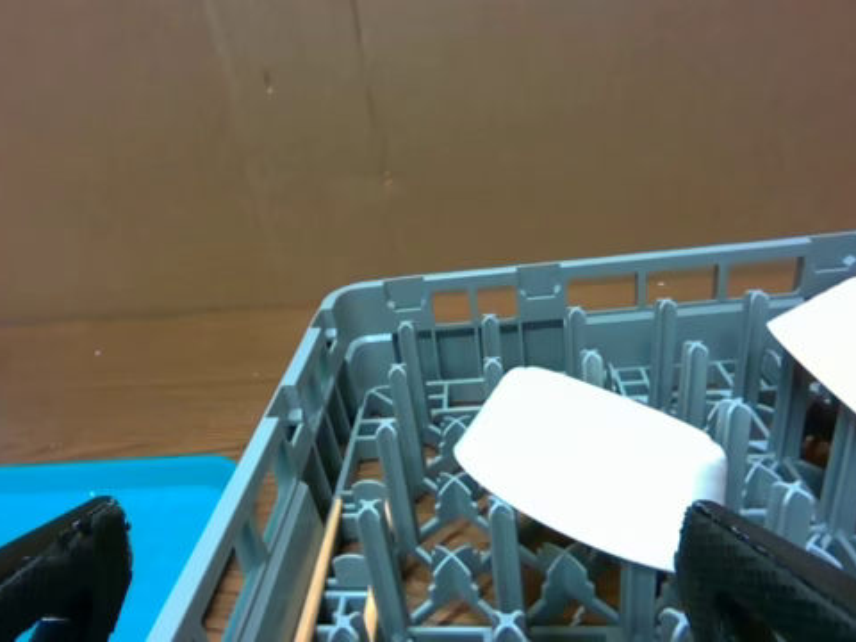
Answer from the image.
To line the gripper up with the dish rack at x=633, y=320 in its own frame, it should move 6 inches right and 4 inches down.
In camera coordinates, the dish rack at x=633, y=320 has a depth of 16 inches.
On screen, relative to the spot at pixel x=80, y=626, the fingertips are higher.
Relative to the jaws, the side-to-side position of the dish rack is 6 inches right.
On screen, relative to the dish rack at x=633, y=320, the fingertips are lower.
